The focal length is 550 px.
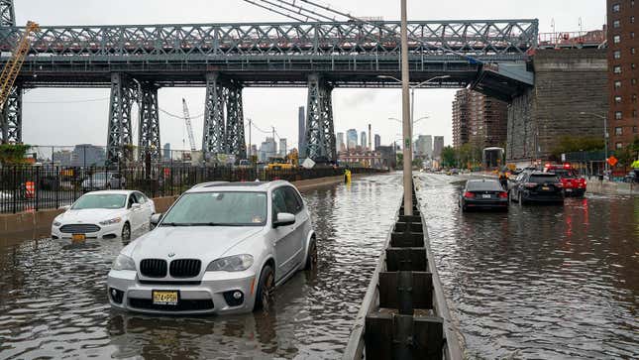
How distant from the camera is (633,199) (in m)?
30.9

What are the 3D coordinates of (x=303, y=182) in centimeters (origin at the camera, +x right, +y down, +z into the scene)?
(-154, 29, 5372)

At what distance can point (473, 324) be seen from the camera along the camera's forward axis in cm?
661

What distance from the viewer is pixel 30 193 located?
2027cm

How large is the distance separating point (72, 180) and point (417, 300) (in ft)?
69.4

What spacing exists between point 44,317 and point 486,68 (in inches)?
2842

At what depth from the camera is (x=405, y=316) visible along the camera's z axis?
15.0ft

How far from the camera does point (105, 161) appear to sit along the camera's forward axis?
36.1 metres

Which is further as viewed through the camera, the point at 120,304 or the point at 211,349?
the point at 120,304

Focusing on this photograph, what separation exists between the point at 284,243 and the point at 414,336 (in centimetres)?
410

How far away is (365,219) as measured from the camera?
20078 millimetres

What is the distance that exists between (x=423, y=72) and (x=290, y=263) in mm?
71451

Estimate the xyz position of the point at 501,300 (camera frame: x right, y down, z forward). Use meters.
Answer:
(2.57, 1.71, 7.78)

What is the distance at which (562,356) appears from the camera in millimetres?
5520

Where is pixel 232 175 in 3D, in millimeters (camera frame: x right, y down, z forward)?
(-6143, -349, 38844)

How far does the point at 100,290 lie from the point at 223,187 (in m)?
2.54

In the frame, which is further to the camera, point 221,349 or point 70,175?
point 70,175

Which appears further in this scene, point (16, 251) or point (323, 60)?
point (323, 60)

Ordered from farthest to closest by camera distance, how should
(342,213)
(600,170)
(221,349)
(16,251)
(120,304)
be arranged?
(600,170)
(342,213)
(16,251)
(120,304)
(221,349)

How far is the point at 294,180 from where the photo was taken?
172ft

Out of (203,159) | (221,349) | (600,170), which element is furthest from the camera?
(600,170)

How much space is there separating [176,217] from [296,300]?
2210 mm

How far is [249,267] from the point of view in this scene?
6891 mm
